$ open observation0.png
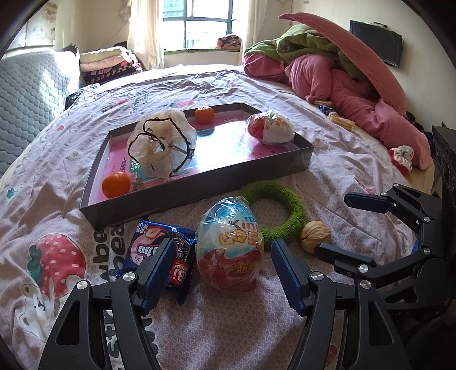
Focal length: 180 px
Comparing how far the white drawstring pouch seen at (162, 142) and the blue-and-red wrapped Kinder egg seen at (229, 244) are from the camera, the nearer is the blue-and-red wrapped Kinder egg.
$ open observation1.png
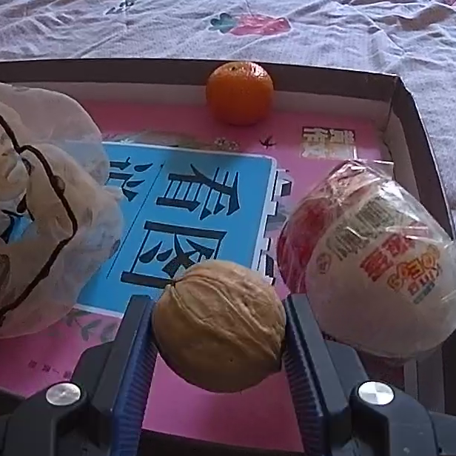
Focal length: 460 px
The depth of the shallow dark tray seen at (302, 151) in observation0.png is 0.210m.
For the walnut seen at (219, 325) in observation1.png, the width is 0.032m.
